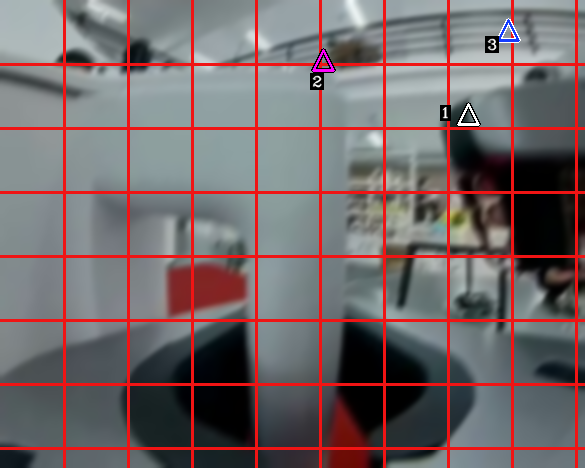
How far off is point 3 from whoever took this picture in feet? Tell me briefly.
7.0ft from the camera.

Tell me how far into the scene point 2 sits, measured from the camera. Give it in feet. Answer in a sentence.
I'd say 11.7ft.

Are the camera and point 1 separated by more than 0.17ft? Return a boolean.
True

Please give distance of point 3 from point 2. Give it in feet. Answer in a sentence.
The distance is about 9.9ft.

